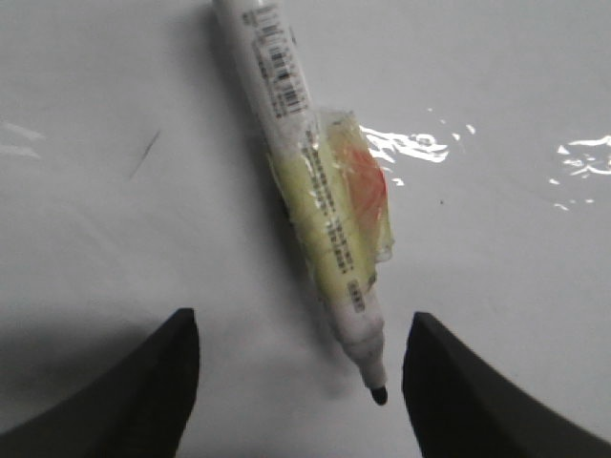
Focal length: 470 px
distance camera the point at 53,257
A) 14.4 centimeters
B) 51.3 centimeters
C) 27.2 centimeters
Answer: A
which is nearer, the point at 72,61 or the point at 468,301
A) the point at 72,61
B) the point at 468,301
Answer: A
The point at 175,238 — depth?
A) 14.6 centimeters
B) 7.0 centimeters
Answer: A
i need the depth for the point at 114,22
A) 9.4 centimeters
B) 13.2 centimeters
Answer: B
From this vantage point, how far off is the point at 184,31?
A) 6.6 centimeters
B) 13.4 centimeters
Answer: B
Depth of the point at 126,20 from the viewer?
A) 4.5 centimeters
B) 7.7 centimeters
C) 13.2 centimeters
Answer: C
